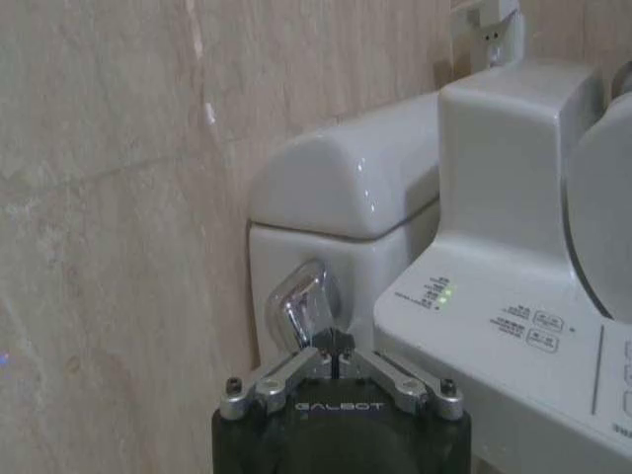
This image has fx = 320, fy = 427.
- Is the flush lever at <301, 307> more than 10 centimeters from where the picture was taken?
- Yep.
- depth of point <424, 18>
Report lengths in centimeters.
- Around 65.1 centimeters.
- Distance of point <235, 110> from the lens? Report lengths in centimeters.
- Around 33.1 centimeters.
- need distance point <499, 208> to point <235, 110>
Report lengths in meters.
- Around 0.256 meters.
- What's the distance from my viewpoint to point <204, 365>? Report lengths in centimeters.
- Around 30.2 centimeters.
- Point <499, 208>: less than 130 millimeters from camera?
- Nope.
